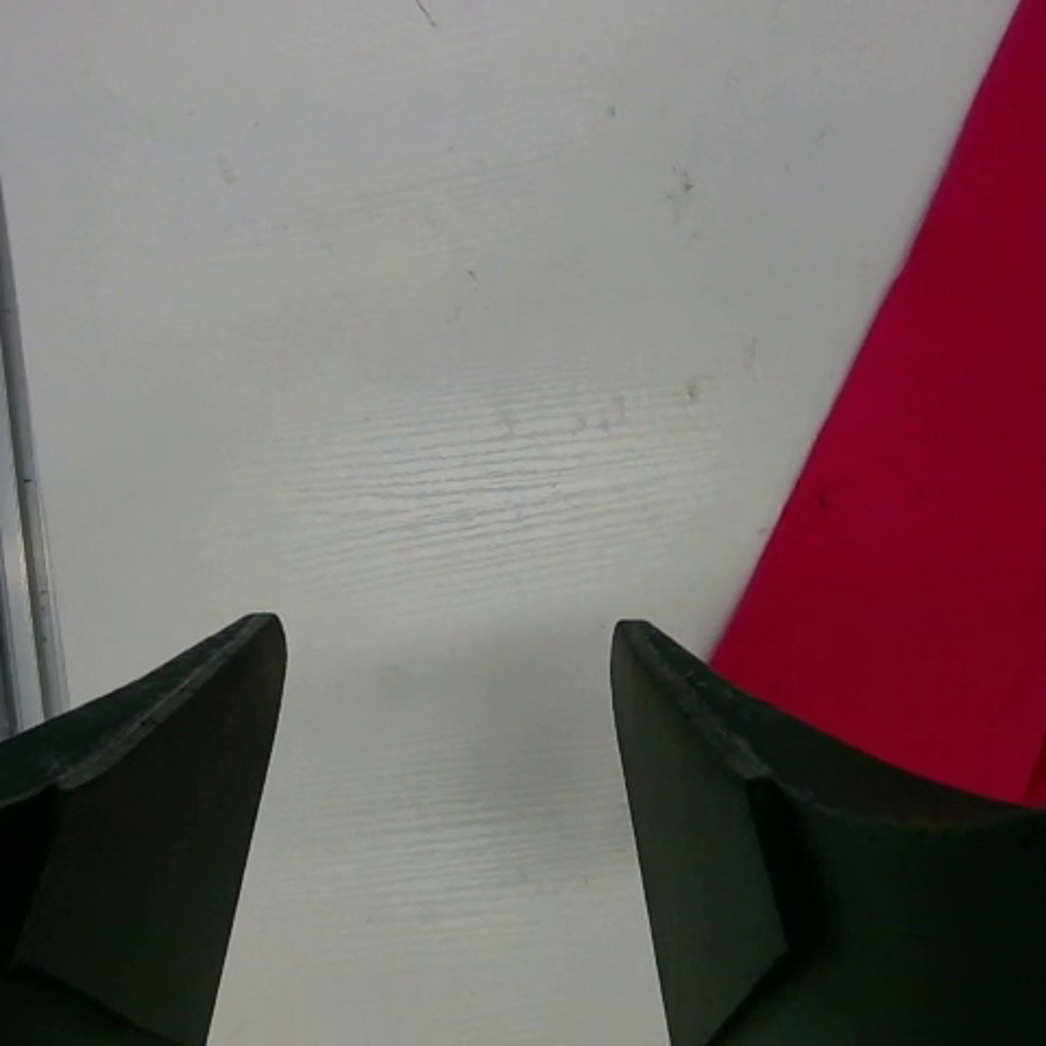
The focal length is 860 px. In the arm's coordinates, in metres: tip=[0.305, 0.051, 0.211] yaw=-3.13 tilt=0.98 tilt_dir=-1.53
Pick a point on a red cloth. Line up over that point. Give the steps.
Red cloth: pixel (962, 604)
Spot straight below the gripper: (484, 624)
Offset right in the image ≈ 0.186 m
Offset up in the image ≈ 0.008 m
Image right, in the arm's axes = (cos(yaw), sin(yaw)) = (cos(-3.13), sin(-3.13)) = (-1.000, -0.012)
Image up, in the arm's axes = (-sin(yaw), cos(yaw)) = (0.012, -1.000)
Move = offset right × image right + offset up × image up = 0.186 × (-1.000, -0.012) + 0.008 × (0.012, -1.000) = (-0.186, -0.010) m
Goal = tip + move = (0.305, 0.051) + (-0.186, -0.010) = (0.119, 0.041) m
Length of the move = √((-0.186)² + (-0.010)²) = 0.186 m
Already lined up (within 0.02 m)? 0.186 ≥ 0.02, so no
